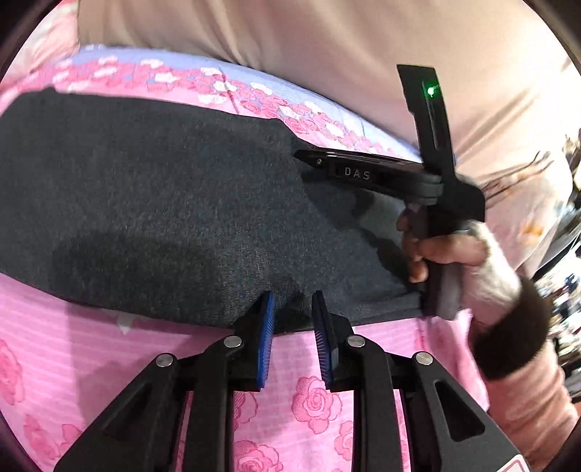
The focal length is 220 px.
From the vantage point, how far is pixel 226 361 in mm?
64

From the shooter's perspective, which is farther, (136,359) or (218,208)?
(218,208)

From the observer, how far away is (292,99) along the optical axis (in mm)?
320

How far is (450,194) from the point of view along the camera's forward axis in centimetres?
11.1

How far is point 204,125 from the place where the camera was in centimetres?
15.1

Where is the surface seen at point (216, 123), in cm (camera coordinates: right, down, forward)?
(-6.3, -9.9, 16.0)

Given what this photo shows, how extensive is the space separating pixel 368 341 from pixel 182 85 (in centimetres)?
30.6

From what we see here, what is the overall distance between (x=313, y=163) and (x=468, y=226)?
140 millimetres

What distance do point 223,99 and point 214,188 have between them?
0.169 meters

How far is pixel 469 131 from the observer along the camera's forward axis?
40.7 cm

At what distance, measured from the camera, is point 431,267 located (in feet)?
0.544

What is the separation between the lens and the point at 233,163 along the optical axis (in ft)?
0.489

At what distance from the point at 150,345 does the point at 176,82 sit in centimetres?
28.5

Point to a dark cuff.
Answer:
(508, 327)

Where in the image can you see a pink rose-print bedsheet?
[91,363]

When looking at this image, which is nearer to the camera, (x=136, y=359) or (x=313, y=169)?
(x=136, y=359)

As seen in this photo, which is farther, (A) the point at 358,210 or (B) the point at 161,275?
(A) the point at 358,210

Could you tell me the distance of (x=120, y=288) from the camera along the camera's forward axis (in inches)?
3.05

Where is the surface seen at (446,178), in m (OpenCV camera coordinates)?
(0.095, -0.040, 0.111)
